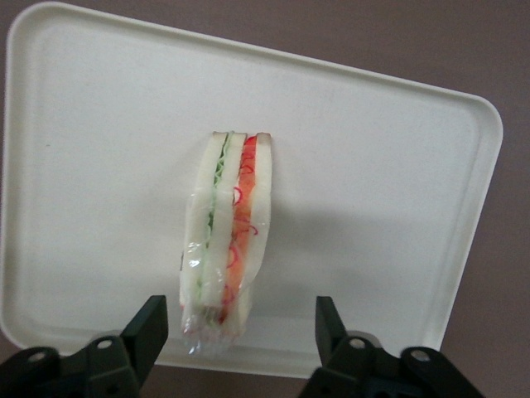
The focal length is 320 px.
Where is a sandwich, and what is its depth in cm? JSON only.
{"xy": [226, 228], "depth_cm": 18.8}
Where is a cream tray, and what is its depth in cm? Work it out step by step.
Pixel: (372, 182)
Opposite edges: (193, 367), (263, 48)
Apparent size = sqrt((263 - 193)**2 + (367 - 48)**2) = 327 px
Real size ~ 27.1 cm
Depth = focal length * real size / apparent size = 320 * 27.1 / 327 = 26.5 cm
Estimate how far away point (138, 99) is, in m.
0.238
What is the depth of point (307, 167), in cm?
26.0
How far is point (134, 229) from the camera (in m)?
0.255
